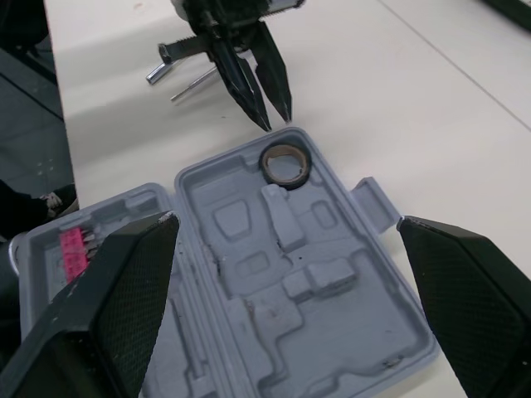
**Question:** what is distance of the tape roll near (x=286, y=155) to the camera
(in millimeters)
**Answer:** about 279mm

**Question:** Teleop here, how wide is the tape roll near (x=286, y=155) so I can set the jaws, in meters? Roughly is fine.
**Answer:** about 0.04m

